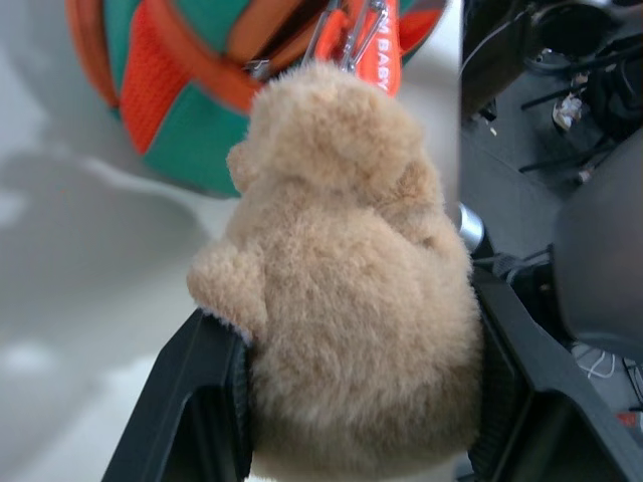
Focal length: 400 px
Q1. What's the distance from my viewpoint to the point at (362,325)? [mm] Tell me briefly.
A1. The point at (362,325) lies at roughly 67 mm from the camera.

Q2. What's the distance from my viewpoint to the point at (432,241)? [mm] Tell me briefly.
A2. The point at (432,241) lies at roughly 77 mm from the camera.

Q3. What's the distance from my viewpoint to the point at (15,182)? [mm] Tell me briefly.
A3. The point at (15,182) lies at roughly 170 mm from the camera.

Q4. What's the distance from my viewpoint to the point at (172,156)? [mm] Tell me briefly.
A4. The point at (172,156) lies at roughly 184 mm from the camera.

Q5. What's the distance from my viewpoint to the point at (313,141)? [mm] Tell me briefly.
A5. The point at (313,141) lies at roughly 68 mm from the camera.

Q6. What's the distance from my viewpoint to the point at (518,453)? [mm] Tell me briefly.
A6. The point at (518,453) lies at roughly 64 mm from the camera.

